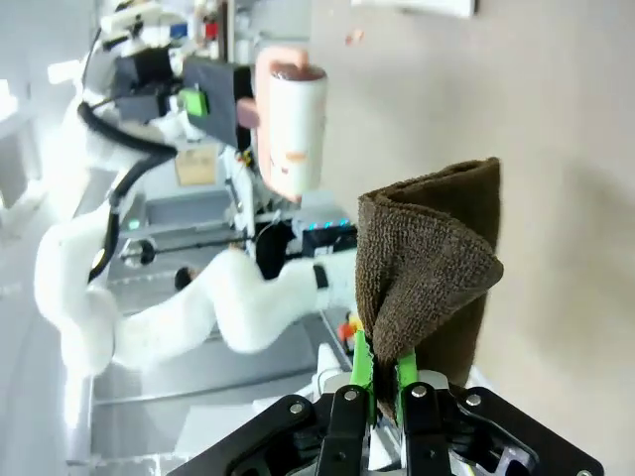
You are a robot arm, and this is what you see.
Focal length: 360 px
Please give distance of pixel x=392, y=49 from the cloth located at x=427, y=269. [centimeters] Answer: 39.4 cm.
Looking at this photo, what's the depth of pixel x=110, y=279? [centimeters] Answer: 404.4 cm.
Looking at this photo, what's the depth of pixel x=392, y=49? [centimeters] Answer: 40.7 cm.
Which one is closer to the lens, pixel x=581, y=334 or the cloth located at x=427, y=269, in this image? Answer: The cloth located at x=427, y=269.
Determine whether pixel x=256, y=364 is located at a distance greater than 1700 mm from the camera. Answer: Yes.
